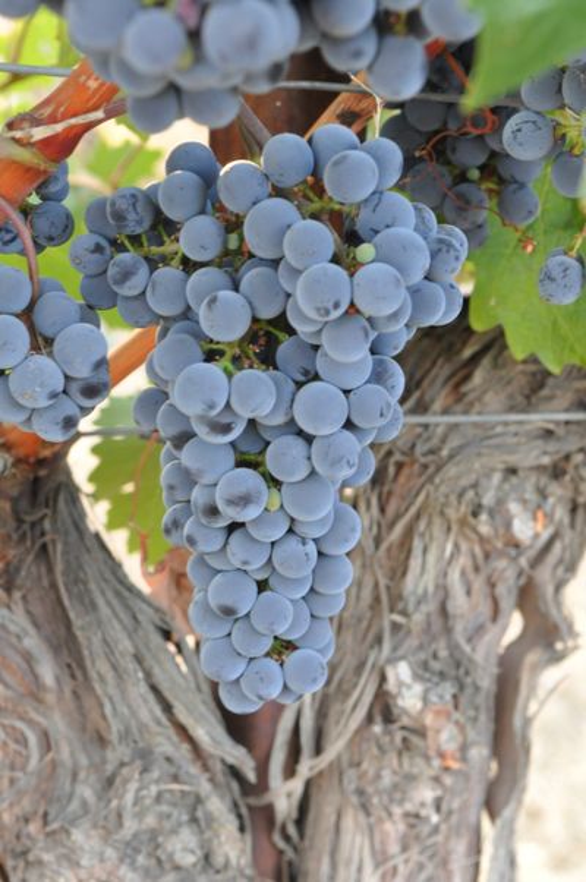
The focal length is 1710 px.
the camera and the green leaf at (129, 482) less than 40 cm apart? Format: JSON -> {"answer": false}
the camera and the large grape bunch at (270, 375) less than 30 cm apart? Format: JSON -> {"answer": false}
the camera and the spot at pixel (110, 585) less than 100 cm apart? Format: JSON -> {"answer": true}
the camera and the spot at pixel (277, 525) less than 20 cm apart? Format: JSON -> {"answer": false}
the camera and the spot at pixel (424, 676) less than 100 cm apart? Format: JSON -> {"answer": true}
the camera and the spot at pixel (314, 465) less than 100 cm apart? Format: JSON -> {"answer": true}
